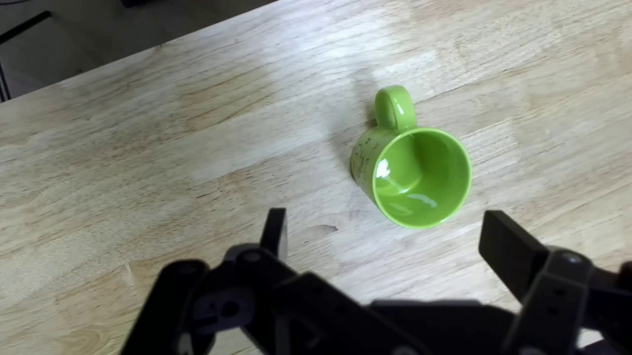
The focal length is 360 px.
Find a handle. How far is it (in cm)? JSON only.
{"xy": [393, 102], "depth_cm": 30.1}
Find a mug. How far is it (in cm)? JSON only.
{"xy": [411, 169], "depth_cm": 38.6}
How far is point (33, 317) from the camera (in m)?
0.391
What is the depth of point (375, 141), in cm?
32.4
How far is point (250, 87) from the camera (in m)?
0.361
